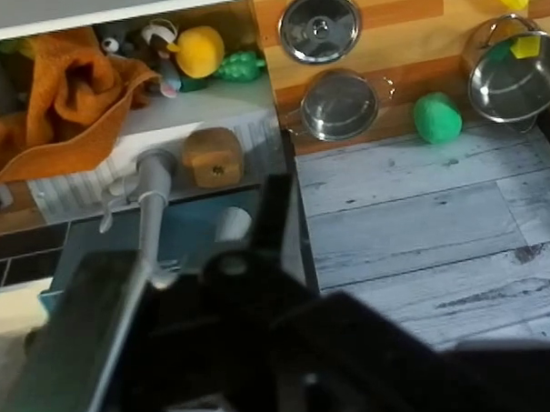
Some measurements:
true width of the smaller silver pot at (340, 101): 3.9 inches
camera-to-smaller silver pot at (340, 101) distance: 32.6 inches
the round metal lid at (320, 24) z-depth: 30.5 inches
